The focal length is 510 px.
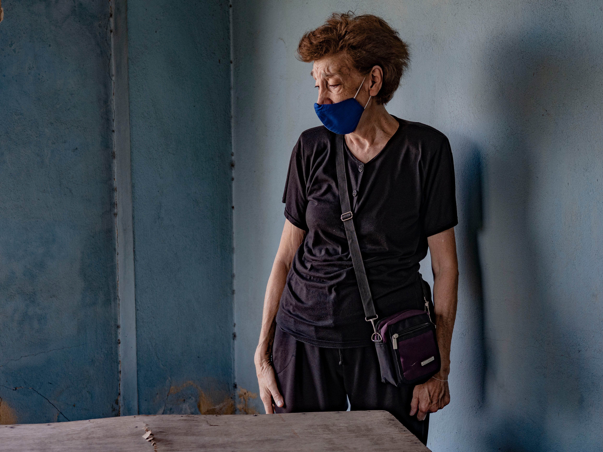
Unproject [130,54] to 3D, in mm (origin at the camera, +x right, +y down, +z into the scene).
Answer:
(-884, -886, 2672)

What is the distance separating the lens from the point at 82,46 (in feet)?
8.50

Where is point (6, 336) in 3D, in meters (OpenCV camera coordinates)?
(-1.36, 0.51, 2.42)

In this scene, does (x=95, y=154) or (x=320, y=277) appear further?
(x=95, y=154)

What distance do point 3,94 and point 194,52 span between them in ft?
3.14

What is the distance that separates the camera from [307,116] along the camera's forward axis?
7.94 ft

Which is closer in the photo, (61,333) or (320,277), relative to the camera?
(320,277)

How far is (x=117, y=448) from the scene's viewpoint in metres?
1.10

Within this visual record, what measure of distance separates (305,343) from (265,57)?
1720 millimetres

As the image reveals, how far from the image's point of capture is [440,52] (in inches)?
68.6

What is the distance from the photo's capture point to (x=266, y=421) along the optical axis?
126 cm

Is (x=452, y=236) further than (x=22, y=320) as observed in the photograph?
No

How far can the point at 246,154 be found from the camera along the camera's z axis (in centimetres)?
289

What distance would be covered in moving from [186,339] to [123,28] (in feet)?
5.55

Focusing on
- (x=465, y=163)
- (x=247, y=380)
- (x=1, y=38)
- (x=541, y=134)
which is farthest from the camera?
(x=247, y=380)

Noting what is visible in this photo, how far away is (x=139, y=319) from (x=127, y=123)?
1038 millimetres

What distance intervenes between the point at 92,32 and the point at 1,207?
0.98m

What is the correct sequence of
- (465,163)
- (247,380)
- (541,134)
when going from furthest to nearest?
(247,380) → (465,163) → (541,134)

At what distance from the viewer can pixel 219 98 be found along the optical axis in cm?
294

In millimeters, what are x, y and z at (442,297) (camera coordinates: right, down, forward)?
(413, 209, 1467)

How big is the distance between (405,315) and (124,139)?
191 centimetres

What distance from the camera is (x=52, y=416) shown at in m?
2.56

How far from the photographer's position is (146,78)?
8.94 feet
